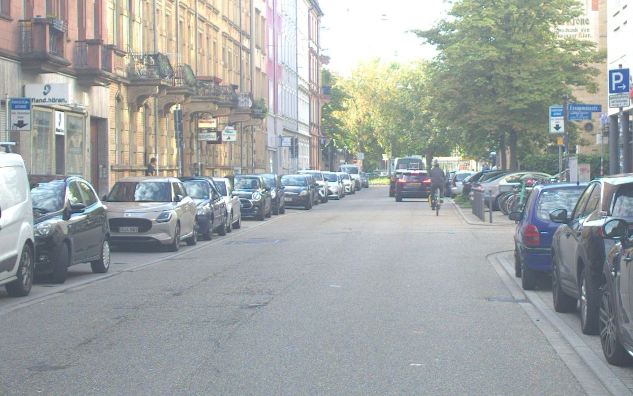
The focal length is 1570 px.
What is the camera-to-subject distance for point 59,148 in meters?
40.7

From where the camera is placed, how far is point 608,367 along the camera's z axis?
1238 centimetres

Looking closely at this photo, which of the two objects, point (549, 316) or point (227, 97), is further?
point (227, 97)

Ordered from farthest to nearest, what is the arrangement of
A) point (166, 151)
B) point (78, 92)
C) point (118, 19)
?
point (166, 151)
point (118, 19)
point (78, 92)

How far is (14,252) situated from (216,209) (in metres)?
17.5

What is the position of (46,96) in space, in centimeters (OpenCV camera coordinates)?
(-603, -224, 3492)

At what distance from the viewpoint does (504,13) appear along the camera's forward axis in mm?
62230

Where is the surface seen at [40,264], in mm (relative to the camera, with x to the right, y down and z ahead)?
(-3440, 818, 19495)

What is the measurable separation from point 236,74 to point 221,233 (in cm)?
4008

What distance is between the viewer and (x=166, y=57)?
2048 inches

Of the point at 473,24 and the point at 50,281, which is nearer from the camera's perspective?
the point at 50,281

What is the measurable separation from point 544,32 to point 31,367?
52213mm

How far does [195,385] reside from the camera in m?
11.1

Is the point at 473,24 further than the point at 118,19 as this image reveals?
Yes

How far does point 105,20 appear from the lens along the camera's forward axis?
4556 cm

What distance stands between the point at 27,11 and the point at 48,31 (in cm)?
69

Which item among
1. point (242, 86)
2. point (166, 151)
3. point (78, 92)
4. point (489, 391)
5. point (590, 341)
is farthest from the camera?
point (242, 86)

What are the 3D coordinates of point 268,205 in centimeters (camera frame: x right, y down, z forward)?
(-150, 23, 4886)

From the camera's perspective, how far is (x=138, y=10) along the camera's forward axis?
5064 centimetres

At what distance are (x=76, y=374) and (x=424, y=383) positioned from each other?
2618mm

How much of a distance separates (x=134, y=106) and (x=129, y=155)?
2.13 metres

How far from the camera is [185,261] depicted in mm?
26258

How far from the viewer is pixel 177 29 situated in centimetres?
5842
